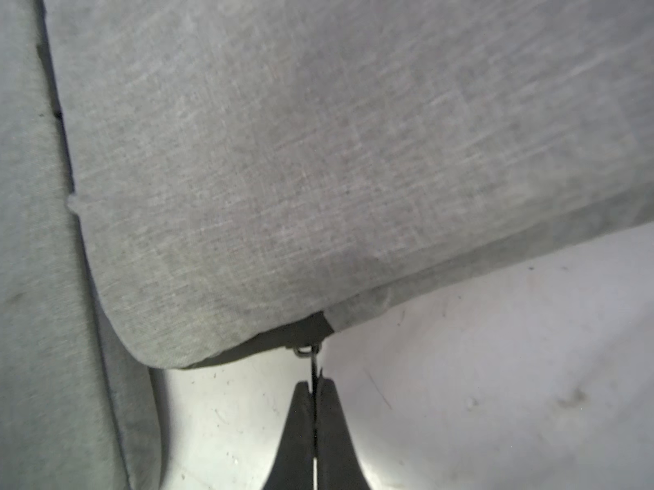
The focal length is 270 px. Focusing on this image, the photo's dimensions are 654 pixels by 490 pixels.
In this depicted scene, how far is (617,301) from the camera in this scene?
0.09 metres

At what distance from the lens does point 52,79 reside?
12.6 cm

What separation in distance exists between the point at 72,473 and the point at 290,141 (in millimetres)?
151

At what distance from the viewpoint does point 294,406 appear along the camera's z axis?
0.267 feet

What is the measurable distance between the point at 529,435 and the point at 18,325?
0.682 feet

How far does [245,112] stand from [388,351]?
97 millimetres

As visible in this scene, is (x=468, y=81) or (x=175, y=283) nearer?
(x=468, y=81)

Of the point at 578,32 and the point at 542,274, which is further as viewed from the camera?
the point at 542,274

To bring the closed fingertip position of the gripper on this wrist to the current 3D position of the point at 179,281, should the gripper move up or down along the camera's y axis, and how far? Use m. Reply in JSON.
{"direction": "up", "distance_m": 0.037}

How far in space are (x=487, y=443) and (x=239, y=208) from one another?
113 mm

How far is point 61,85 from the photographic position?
4.76 inches

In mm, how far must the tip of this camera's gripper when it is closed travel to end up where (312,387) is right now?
8

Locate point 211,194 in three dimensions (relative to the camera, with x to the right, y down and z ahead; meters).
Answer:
(-0.041, -0.017, 0.095)

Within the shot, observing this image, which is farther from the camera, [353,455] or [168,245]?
[168,245]

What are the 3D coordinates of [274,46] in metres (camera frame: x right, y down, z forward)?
(-0.017, -0.061, 0.088)

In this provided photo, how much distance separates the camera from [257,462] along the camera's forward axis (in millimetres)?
119

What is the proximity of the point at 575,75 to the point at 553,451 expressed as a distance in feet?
0.34

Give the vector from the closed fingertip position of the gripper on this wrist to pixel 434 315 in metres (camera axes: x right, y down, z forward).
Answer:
(0.044, -0.026, 0.009)

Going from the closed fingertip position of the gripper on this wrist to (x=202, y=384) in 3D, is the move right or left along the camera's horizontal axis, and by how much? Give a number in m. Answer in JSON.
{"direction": "left", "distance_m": 0.055}

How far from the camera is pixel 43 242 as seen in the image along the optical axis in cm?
11.7

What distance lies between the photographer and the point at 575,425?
0.301 ft

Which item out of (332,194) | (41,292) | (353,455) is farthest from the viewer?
(41,292)

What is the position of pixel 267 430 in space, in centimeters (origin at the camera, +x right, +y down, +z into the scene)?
(-2.6, 7.5, 11.9)

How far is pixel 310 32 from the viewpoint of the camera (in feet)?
0.28

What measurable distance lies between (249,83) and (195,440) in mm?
147

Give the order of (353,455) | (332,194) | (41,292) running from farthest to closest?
1. (41,292)
2. (332,194)
3. (353,455)

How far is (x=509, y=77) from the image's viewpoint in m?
0.07
